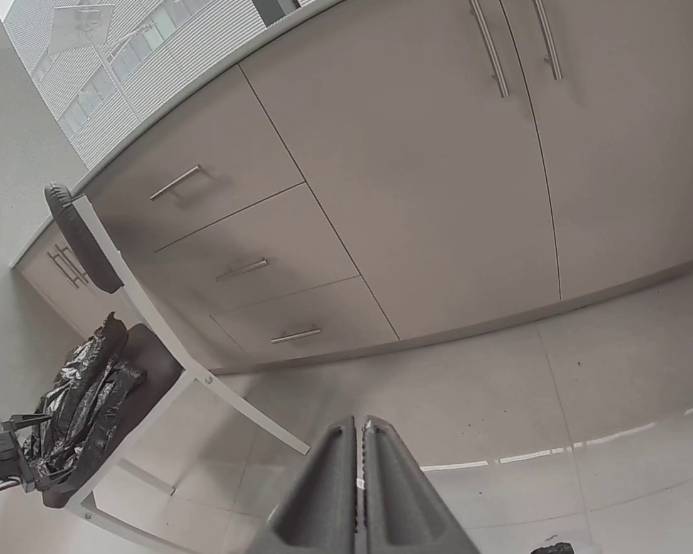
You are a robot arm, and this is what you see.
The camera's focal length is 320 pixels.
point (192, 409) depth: 110.6 centimeters
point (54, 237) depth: 74.6 centimeters
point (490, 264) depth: 59.0 centimeters
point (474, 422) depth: 64.9 centimeters
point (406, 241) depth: 58.6 centimeters
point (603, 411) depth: 51.8 centimeters
